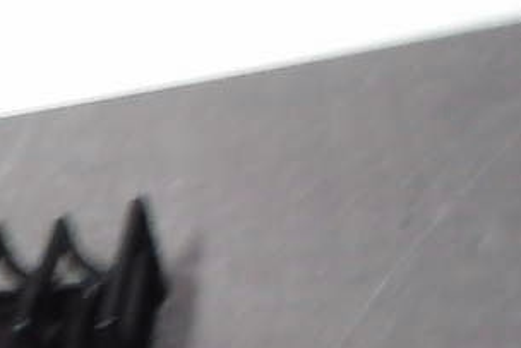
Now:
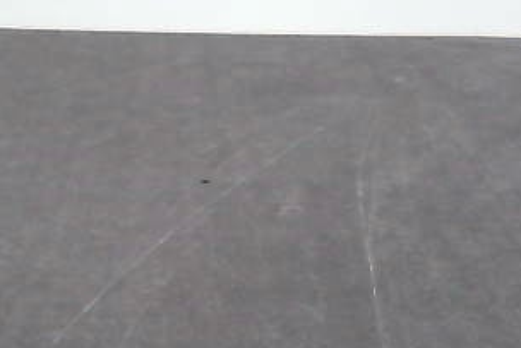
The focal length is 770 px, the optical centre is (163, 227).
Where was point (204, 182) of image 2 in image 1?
[408, 221]
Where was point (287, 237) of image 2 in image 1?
[489, 273]
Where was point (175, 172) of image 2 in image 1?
[378, 216]
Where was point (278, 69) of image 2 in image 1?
[460, 76]
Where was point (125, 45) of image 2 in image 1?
[310, 75]
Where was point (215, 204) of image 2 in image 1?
[419, 246]
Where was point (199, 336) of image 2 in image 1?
out of view
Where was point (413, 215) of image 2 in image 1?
out of view
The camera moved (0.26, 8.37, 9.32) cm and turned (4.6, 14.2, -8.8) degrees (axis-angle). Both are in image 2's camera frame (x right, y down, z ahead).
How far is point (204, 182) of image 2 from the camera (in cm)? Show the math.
Match in image 1: (408, 221)
Lens distortion: small
With the camera's turn undone = (408, 221) rotated by (-4.6, -14.2, 8.8) degrees = (204, 304)
Disparity in y = 304 - 182 = 122 px
Pixels from centre = 304 - 227 = 77 px
Depth = (focal length * move down - pixels from centre * move ahead) / disparity = (770 * 8.37 - 77 * 9.32) / 122 = (6444.9 - 717.64) / 122 = 5727.26 / 122 = 46.9 cm
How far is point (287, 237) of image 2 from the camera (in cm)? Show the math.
Match in image 1: (489, 273)
Lens distortion: small
With the camera's turn undone = (489, 273) rotated by (-4.6, -14.2, 8.8) degrees = (270, 363)
Disparity in y = 363 - 237 = 126 px
Pixels from centre = 363 - 227 = 136 px
Depth = (focal length * move down - pixels from centre * move ahead) / disparity = (770 * 8.37 - 136 * 9.32) / 126 = (6444.9 - 1267.52) / 126 = 5177.38 / 126 = 41.1 cm
